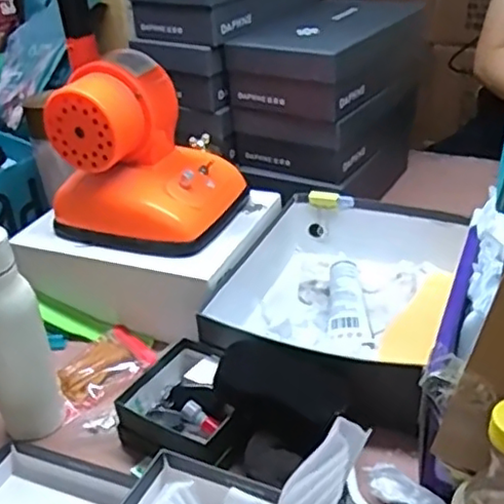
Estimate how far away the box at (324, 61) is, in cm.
100.8
